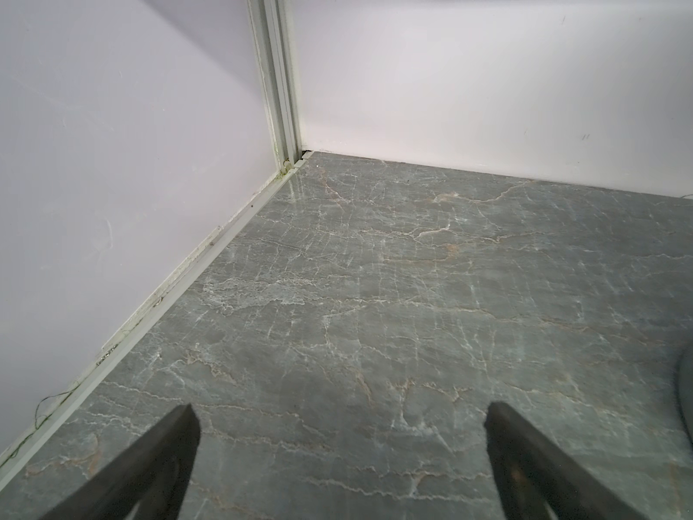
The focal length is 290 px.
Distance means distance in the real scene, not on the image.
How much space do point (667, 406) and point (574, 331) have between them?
0.057 meters

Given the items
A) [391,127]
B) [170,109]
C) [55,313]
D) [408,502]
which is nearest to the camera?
[408,502]

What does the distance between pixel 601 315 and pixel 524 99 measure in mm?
251

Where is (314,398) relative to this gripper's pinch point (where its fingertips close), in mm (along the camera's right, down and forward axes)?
(-17, 36, 100)

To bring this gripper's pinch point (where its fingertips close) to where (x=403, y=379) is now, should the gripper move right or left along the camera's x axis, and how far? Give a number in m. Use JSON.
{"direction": "right", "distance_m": 0.043}

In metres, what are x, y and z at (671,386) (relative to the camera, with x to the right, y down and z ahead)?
(0.205, 0.075, 0.194)

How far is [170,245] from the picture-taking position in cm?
31.7

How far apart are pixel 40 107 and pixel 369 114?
35.1cm

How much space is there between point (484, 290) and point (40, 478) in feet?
1.058

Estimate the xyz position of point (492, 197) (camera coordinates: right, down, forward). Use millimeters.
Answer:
(169, -68, 346)

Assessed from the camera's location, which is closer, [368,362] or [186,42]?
[368,362]

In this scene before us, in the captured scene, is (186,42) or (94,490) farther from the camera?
(186,42)

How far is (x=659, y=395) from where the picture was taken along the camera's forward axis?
0.191 metres

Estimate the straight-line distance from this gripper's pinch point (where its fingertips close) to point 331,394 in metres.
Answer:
0.106

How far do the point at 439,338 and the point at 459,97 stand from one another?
300 millimetres

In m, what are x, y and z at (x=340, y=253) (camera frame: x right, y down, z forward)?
(-0.006, -0.006, 0.290)

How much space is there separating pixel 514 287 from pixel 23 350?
15.12 inches

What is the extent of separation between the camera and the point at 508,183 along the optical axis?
0.363 meters

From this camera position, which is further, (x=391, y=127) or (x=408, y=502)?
(x=391, y=127)

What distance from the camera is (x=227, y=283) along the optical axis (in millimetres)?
268

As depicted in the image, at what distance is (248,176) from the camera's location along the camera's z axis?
41.9 cm

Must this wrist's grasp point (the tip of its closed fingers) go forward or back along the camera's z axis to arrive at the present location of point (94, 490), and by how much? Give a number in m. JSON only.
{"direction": "back", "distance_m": 0.034}

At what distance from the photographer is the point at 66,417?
19.0 cm

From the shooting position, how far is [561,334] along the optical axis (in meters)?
0.222

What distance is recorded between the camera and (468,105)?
0.377 m

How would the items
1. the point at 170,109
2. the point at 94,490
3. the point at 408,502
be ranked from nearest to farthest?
the point at 94,490
the point at 408,502
the point at 170,109

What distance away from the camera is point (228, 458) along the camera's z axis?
172 mm
